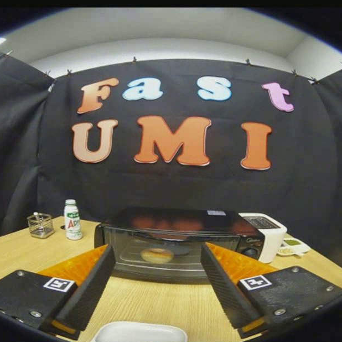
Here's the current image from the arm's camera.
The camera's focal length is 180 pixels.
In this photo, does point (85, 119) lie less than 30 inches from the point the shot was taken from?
No.
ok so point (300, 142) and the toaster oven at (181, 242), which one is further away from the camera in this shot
point (300, 142)
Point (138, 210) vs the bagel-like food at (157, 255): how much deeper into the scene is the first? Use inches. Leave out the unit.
7.4
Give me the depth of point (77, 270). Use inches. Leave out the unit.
3.4
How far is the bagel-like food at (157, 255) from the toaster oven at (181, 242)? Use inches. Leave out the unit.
2.9
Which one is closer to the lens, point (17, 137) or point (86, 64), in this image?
point (17, 137)
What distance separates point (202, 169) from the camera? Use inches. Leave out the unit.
33.5
